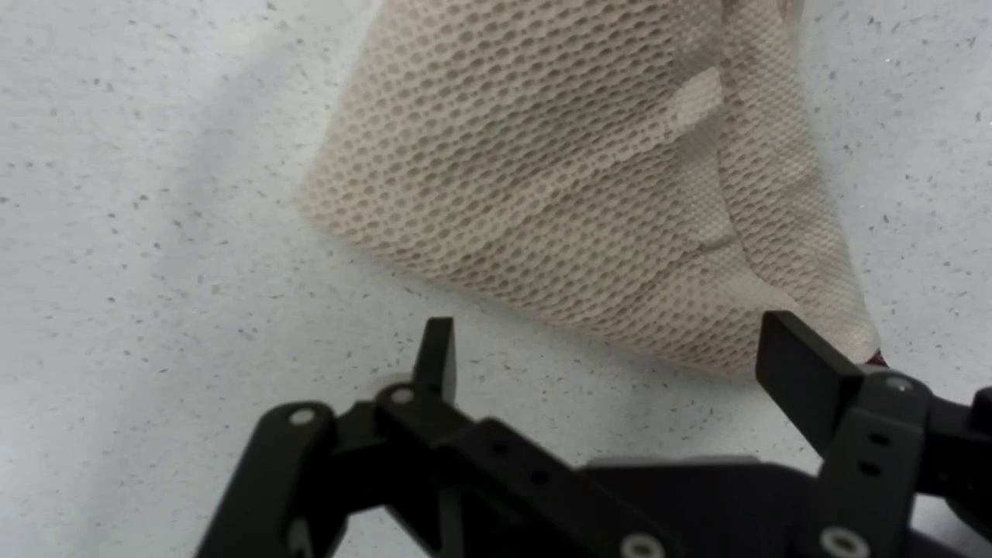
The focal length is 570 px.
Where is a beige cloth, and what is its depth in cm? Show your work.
Pixel: (566, 163)
Edges: (303, 187), (819, 187)
Apparent size = 819 − 303 = 516 px
Real size ≈ 19.5 cm
Distance = focal length × real size ÷ apparent size = 570 × 19.5 ÷ 516 = 21.5 cm
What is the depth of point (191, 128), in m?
0.207
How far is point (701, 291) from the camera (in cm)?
21.8
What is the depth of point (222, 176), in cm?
21.5
